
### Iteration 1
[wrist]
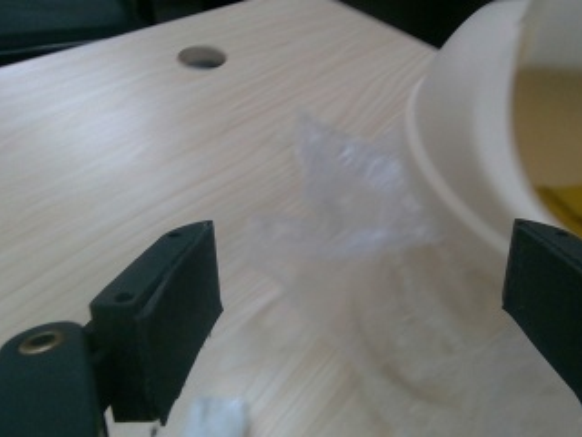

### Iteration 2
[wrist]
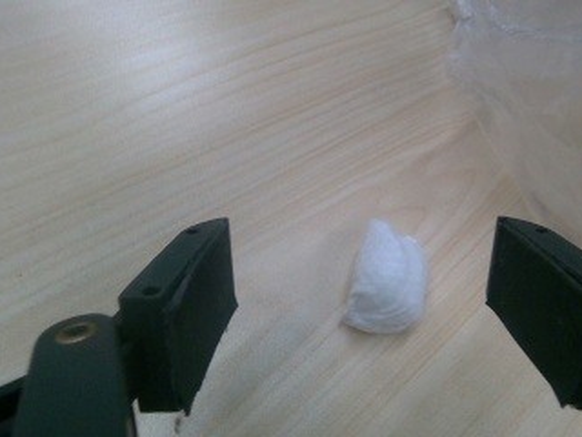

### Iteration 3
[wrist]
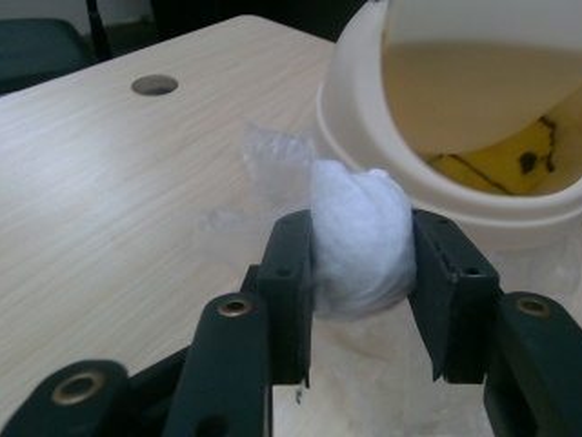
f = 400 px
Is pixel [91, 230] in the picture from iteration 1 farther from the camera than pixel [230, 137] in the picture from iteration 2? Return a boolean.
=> True

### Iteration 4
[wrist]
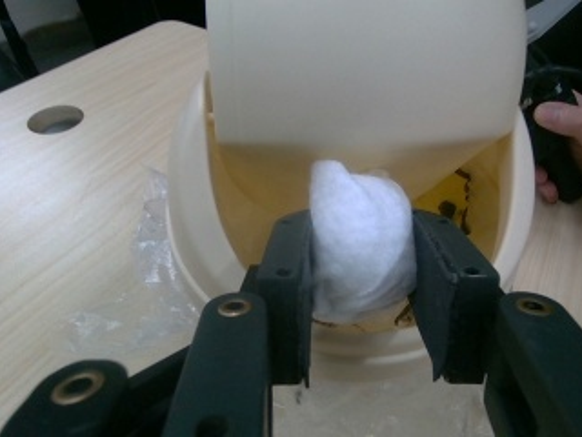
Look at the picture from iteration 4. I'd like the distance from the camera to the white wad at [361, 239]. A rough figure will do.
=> Roughly 9 centimetres.

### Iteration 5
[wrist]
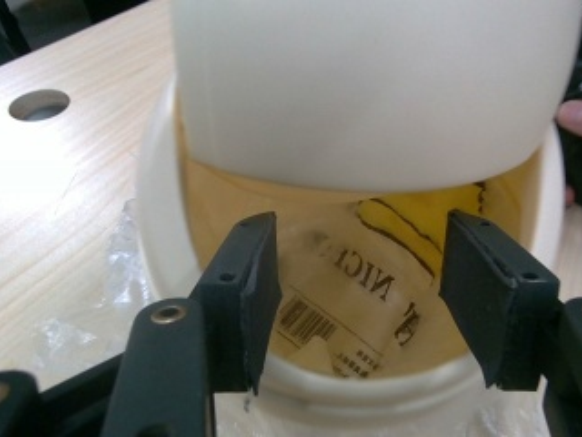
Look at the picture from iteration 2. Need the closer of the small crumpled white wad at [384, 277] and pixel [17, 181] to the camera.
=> The small crumpled white wad at [384, 277].
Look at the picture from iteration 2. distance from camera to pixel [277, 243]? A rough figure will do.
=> Roughly 17 centimetres.
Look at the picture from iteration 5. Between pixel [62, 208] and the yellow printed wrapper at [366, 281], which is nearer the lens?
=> The yellow printed wrapper at [366, 281].
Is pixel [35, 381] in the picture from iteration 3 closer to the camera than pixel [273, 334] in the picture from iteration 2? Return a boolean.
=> False
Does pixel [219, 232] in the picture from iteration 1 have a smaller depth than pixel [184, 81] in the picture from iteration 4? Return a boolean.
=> True
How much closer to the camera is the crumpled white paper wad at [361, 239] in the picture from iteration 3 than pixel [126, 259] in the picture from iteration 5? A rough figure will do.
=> 19 centimetres.
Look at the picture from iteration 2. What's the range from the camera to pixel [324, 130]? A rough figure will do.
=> Roughly 21 centimetres.
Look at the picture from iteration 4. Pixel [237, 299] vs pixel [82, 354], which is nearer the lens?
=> Pixel [237, 299].
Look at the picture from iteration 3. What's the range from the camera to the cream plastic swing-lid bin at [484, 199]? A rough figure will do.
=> Roughly 14 centimetres.
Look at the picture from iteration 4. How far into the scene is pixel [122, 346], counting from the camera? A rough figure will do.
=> Roughly 25 centimetres.
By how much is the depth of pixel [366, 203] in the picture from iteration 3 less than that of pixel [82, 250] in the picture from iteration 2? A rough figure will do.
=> 6 centimetres.
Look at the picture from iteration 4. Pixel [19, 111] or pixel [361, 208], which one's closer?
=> Pixel [361, 208].
